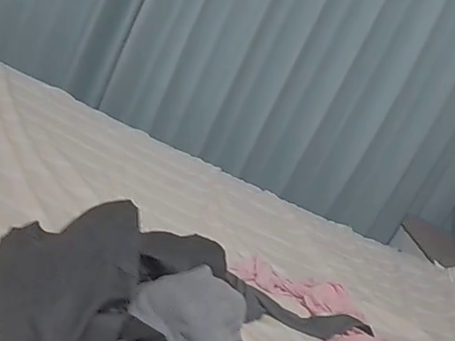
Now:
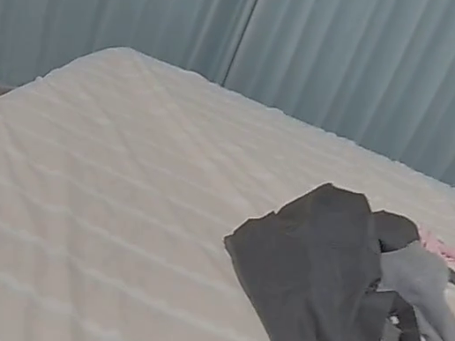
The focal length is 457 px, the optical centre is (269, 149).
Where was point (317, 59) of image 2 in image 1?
[196, 82]
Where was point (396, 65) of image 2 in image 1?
[279, 92]
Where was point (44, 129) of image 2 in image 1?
out of view
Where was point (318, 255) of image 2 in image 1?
[60, 268]
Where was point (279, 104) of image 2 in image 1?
[157, 127]
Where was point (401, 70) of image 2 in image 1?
[284, 98]
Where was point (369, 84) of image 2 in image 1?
[250, 110]
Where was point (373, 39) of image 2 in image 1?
[255, 64]
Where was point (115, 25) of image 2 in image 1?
out of view
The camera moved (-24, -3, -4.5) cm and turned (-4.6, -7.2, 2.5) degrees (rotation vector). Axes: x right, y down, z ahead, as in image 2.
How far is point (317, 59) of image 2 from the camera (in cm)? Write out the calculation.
Same point in image 1: (196, 82)
Lens distortion: small
Corrected for the turn = (196, 82) rotated by (4.6, 7.2, -2.5) degrees = (250, 47)
Shift in x = 250 - 317 = -67 px
Pixels from centre = 250 - 269 = -19 px
Depth = (focal length × move right - pixels from centre × move ahead) / shift = (457 × (-24) - (-19) × (-4.5)) / (-67) = (-10968 - 85.5) / (-67) = -11053.5 / (-67) = 165.0 cm
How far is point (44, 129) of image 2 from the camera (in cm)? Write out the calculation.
Same point in image 1: out of view, so can't triangulate
Depth ≈ 76.5 cm
